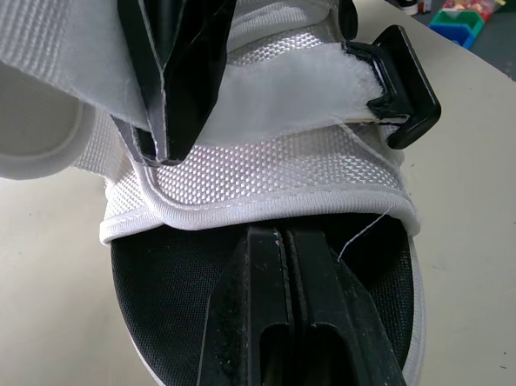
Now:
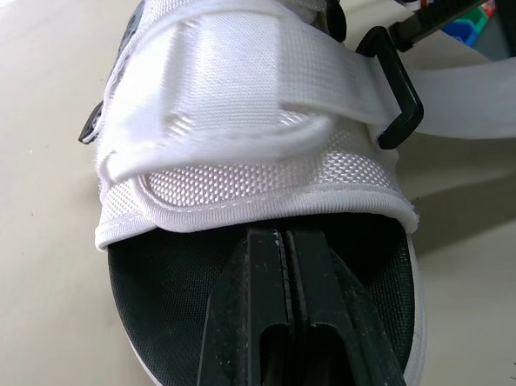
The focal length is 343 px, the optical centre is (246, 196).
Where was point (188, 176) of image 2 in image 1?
[195, 175]
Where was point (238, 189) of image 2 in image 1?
[244, 189]
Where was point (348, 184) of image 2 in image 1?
[354, 184]
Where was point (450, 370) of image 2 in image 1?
[450, 362]
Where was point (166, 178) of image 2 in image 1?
[174, 176]
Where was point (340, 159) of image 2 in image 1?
[347, 158]
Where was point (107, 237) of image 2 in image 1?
[113, 232]
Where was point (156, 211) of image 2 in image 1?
[163, 208]
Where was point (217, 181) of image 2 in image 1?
[223, 180]
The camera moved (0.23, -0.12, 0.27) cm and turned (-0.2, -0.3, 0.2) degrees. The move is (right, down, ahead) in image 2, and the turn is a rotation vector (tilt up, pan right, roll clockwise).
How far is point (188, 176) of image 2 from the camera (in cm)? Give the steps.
In image 1: (195, 175)
Lens distortion: small
Corrected for the turn = (195, 175) rotated by (0.2, 0.3, -0.2) degrees = (197, 174)
Disparity in x = 197 - 188 = 9 px, too small to triangulate
Depth: about 8.8 cm
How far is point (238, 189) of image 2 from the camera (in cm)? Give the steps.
In image 1: (244, 189)
Lens distortion: small
Corrected for the turn = (244, 189) rotated by (0.2, 0.3, -0.2) degrees = (246, 188)
Disparity in x = 246 - 238 = 8 px, too small to triangulate
Depth: about 8.4 cm
